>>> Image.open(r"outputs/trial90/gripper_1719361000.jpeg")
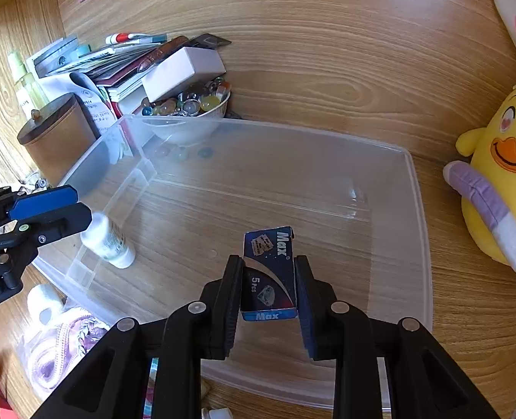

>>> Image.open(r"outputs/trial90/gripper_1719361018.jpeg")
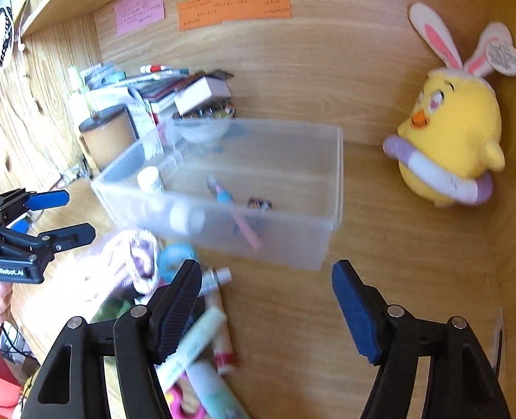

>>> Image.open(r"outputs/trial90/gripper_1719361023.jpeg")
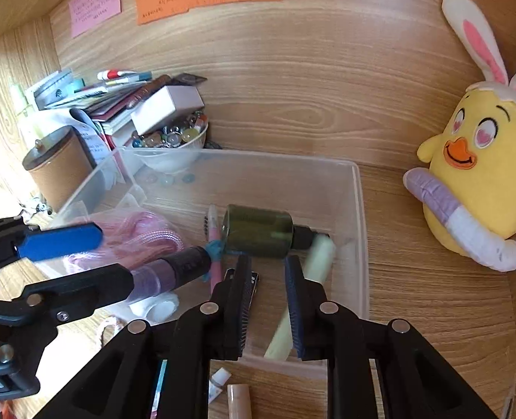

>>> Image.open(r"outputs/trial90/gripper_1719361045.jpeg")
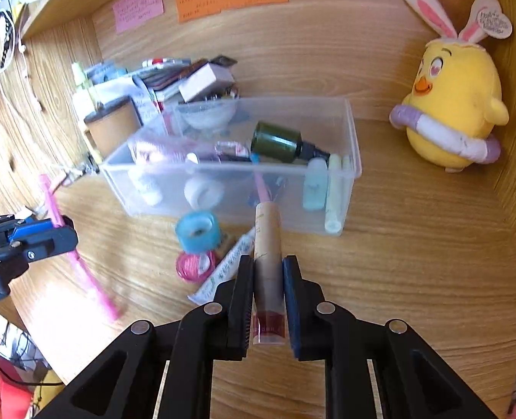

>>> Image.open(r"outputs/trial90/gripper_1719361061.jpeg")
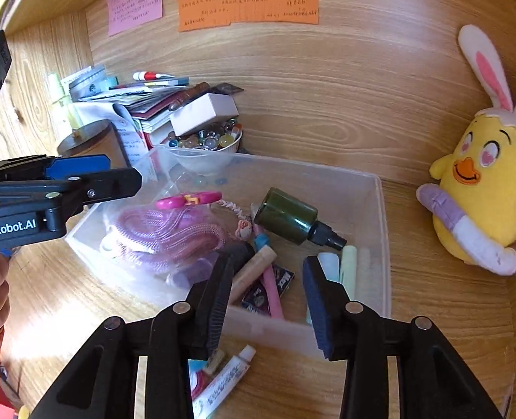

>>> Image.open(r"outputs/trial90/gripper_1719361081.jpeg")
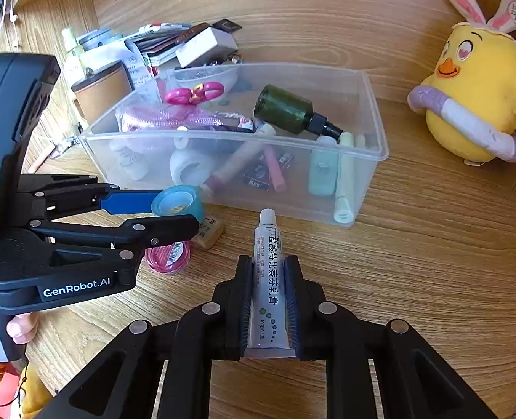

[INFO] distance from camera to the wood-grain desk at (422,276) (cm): 13.4
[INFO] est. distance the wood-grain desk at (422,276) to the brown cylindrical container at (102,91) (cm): 41.2
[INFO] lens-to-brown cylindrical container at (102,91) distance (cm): 24.6
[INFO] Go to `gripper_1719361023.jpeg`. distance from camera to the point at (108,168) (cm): 22.0
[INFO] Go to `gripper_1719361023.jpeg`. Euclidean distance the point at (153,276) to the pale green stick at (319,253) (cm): 13.2
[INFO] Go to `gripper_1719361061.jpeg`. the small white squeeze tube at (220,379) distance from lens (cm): 14.0
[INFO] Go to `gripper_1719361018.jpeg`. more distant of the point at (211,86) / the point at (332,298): point at (211,86)
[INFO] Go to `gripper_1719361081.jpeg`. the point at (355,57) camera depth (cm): 27.8
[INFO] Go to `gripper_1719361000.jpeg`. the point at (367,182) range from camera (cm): 17.4
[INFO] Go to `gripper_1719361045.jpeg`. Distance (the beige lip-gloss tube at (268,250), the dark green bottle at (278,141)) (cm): 17.4
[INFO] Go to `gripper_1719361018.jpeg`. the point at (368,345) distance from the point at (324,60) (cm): 37.0
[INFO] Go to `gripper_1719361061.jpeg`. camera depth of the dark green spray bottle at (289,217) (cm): 21.7
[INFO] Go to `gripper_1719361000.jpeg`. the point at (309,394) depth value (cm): 11.6
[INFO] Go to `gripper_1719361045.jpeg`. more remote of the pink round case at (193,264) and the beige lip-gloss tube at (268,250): pink round case
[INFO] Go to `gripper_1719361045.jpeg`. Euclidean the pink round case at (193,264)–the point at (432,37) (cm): 44.7
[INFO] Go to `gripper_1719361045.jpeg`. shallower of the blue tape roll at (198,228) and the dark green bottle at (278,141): blue tape roll
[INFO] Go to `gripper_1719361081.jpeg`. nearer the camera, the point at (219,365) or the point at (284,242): point at (219,365)
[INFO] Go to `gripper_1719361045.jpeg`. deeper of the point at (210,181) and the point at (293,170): point at (210,181)
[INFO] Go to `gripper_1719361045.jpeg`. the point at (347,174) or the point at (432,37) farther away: point at (432,37)
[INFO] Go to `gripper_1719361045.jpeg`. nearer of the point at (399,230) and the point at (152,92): point at (399,230)
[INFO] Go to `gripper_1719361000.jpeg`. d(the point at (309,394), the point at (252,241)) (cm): 11.0
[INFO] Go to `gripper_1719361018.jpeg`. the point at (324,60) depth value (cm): 30.0
